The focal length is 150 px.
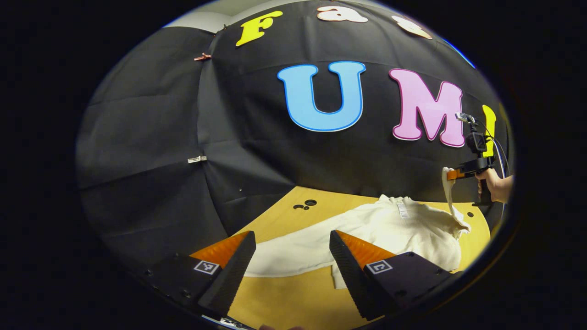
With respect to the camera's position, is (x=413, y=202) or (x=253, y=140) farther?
(x=253, y=140)

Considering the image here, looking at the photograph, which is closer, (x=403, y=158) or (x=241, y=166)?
(x=403, y=158)

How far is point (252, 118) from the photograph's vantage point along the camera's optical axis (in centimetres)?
64.6

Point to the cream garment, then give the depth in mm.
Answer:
(367, 233), 377 mm

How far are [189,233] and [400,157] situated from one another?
3.446ft

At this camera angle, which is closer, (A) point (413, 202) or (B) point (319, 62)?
(B) point (319, 62)

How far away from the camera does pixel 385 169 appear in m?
0.511

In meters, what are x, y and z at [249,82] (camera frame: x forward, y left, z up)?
(0.551, 0.206, 0.455)

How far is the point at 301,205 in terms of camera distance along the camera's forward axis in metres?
0.610

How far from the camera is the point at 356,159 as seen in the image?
551 mm

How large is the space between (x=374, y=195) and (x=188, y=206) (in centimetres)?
91.1

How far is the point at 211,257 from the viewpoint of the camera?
0.264 feet

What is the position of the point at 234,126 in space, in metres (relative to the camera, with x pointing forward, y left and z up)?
(0.686, 0.307, 0.245)

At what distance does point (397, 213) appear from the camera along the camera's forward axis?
0.456 metres

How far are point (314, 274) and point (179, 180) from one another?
27.24 inches

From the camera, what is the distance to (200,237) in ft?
1.961

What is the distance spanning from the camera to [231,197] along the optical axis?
744mm

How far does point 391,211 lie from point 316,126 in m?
0.495
